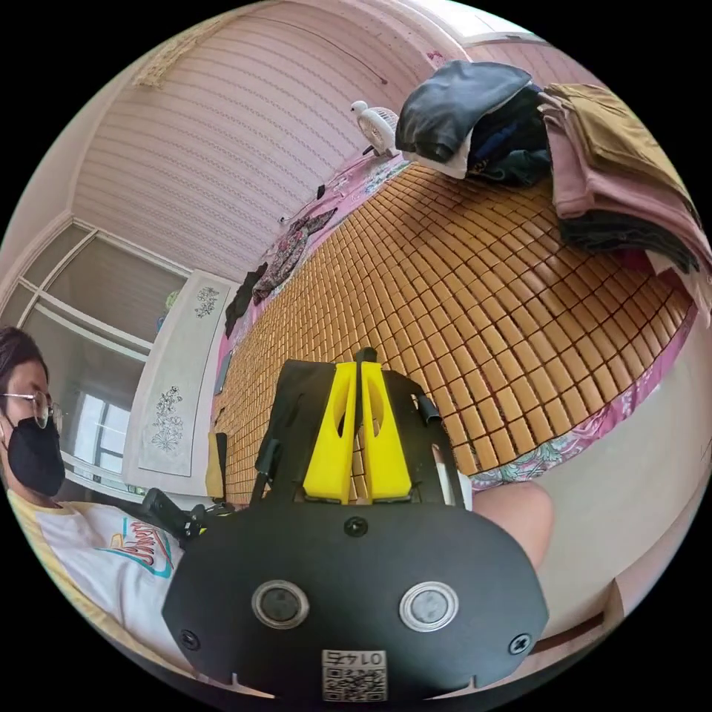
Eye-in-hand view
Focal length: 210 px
- Straight-line distance, point <495, 400> to point <232, 399>? I need it in meters. Answer in a sentence.
- It comes to 1.033 m.
- Compute the depth of point <494, 440> in camera coordinates. I need it in meters. Answer in a sentence.
- That's 0.198 m.
- What depth would a depth sensor at the camera report for point <214, 403>? I need it in meters. Tell me briefly.
- 1.149 m or so.
- I'm wondering how far point <214, 403> is from point <494, 440>. I need it in meters. Tell me briefly.
- ~1.448 m
- point <208, 336> or point <231, 358> nearer to camera
Answer in a sentence.
- Point <231, 358> is closer to the camera.
- which one closer to camera, point <232, 399> or point <495, 400>? Answer in a sentence.
- That would be point <495, 400>.
- What's the z-distance of point <396, 294> from the camera? I need it in meters. Tell me briefly.
- Approximately 0.370 m.
